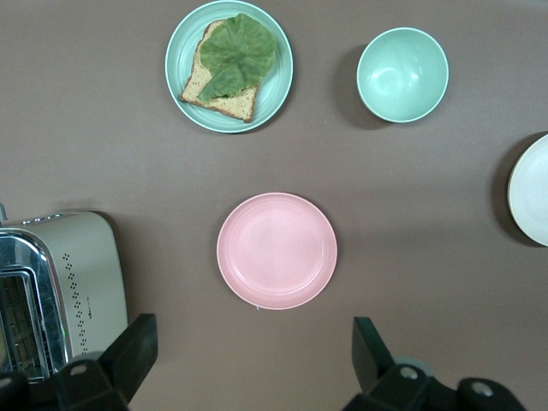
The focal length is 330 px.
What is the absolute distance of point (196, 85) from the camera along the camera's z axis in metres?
0.514

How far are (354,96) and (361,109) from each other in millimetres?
23

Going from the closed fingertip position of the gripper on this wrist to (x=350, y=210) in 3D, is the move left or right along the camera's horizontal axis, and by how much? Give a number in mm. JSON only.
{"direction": "right", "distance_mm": 135}

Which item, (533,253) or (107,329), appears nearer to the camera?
(107,329)

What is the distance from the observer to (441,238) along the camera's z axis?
1.849 feet

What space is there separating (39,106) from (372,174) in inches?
21.96

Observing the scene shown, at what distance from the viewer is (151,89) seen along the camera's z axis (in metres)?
0.536

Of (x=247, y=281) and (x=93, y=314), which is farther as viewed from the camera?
(x=247, y=281)

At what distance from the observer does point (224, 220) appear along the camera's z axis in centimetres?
56.3

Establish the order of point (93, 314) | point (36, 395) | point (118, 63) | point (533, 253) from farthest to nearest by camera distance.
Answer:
point (533, 253), point (118, 63), point (93, 314), point (36, 395)

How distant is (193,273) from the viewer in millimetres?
574

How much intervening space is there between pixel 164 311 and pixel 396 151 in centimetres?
48.3

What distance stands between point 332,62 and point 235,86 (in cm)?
16.2

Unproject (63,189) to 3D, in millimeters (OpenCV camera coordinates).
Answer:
(-360, -33, 556)

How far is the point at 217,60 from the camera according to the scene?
502 millimetres

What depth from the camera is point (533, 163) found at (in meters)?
0.530

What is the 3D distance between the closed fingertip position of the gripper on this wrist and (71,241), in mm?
391

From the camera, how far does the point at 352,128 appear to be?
54.2 cm

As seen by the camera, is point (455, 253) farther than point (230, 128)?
Yes

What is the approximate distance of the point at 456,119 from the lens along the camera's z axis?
1.770 ft

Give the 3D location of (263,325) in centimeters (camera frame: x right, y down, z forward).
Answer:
(-2.4, 20.6, 58.5)

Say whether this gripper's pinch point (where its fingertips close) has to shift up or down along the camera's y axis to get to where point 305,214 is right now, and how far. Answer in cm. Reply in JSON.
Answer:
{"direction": "up", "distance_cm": 5.3}

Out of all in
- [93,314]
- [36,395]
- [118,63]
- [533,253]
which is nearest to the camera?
[36,395]

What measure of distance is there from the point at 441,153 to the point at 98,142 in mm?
569

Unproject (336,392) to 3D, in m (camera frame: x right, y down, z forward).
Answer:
(0.108, 0.333, 0.599)

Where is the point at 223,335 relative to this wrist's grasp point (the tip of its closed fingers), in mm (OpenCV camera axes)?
(-83, 162, 424)

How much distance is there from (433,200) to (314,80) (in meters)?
0.281
